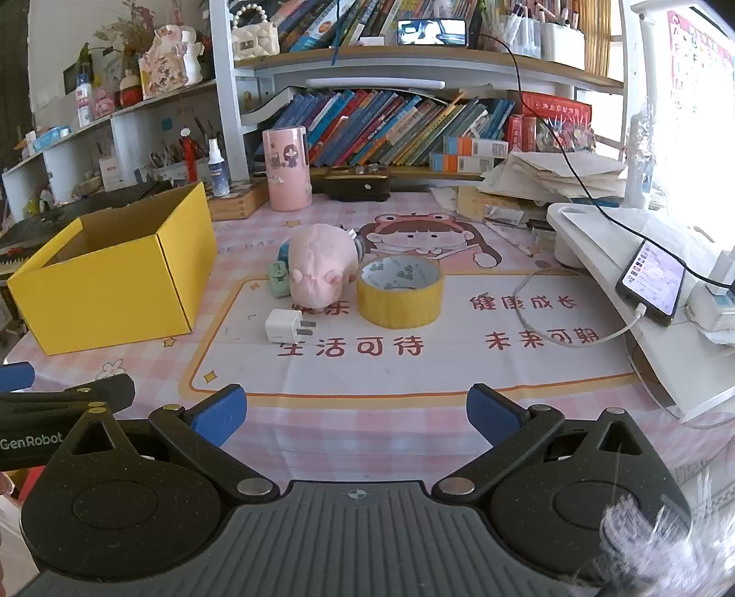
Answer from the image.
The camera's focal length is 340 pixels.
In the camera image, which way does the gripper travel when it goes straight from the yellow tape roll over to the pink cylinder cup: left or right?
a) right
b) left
b)
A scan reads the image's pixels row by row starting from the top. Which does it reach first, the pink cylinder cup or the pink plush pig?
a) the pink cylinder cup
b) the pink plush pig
a)
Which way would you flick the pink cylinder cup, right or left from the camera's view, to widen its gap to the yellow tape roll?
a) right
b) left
b)
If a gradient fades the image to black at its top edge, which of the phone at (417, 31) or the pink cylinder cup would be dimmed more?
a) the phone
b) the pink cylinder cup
a)
